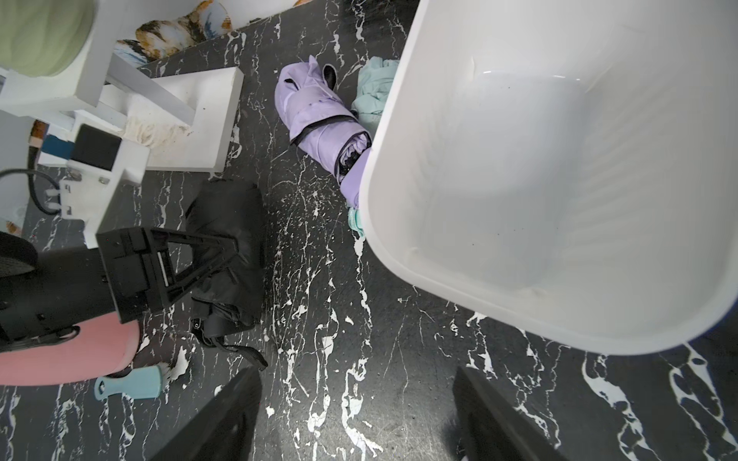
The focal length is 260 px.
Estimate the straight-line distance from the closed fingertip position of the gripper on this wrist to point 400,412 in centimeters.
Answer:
19.9

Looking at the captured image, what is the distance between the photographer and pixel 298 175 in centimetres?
34.0

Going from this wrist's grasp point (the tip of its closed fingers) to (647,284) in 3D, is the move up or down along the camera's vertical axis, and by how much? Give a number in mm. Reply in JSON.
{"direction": "up", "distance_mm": 26}

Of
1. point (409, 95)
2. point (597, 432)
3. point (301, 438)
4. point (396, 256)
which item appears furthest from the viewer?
point (301, 438)

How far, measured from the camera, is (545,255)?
23.7 cm

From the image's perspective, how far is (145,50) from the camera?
49.2 cm

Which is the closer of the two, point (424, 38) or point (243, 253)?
point (424, 38)

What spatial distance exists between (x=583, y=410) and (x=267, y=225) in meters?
0.362

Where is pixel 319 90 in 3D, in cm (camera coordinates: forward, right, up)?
(27.4, -4.0, 14.2)

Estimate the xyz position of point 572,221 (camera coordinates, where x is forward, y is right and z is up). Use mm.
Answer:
(230, 191, 10)

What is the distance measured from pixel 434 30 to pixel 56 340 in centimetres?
34.8

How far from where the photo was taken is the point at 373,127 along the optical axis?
260 millimetres

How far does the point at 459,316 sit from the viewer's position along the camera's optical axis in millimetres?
252

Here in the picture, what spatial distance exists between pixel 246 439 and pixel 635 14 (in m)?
0.316

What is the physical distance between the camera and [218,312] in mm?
267

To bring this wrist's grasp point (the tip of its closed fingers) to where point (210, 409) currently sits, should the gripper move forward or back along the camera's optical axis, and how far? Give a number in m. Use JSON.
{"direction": "back", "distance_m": 0.025}

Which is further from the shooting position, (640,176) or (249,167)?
(249,167)

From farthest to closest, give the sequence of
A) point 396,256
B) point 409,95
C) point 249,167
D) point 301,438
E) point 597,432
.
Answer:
point 249,167 → point 301,438 → point 597,432 → point 409,95 → point 396,256

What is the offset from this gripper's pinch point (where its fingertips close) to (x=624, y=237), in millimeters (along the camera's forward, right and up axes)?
(65, 165, 49)

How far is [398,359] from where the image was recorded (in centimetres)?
26.2

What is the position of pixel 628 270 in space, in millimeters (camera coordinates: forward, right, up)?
(150, 158, -20)

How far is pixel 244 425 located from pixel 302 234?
9.86 inches

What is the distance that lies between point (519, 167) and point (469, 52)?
0.120 metres

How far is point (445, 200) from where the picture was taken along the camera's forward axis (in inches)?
10.71

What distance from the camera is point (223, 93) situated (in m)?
0.386

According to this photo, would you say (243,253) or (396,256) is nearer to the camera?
(396,256)

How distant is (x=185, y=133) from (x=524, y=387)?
0.520 m
